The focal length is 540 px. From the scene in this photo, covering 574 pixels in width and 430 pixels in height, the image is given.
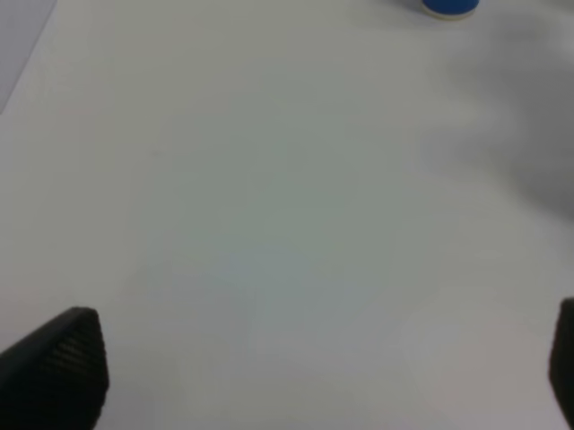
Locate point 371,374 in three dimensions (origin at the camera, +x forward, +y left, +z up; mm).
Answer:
(348, -54, -103)

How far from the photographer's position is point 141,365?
352 millimetres

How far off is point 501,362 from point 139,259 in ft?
0.832

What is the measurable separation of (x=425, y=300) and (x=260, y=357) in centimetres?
11.9

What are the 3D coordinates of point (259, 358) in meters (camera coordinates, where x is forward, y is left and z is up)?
(0.352, 0.017, -0.095)

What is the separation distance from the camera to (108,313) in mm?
371

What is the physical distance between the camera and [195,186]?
425mm

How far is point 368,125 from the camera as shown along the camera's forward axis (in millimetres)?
459

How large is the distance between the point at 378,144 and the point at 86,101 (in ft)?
0.826

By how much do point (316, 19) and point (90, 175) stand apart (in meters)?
0.262

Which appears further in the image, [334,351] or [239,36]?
[239,36]

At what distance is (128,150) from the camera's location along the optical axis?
444mm

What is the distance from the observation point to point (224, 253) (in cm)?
39.3

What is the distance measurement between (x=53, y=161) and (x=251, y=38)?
21.2 centimetres

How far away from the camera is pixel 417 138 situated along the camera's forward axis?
452 mm

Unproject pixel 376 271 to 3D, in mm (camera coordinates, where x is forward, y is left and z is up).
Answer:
(385, -64, -42)

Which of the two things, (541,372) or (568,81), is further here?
(568,81)

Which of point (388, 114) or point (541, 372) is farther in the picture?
point (388, 114)

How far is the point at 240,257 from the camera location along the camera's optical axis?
392 mm

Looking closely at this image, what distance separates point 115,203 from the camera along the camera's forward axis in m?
0.416

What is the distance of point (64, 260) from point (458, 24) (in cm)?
40.9
